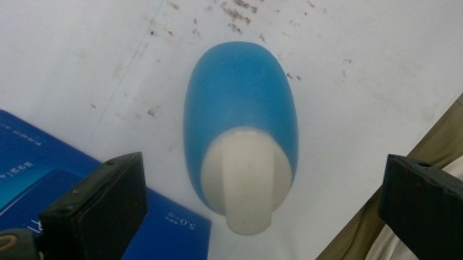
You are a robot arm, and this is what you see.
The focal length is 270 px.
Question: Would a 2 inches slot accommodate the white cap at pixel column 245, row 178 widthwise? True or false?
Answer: true

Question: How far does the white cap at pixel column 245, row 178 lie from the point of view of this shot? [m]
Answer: 0.088 meters

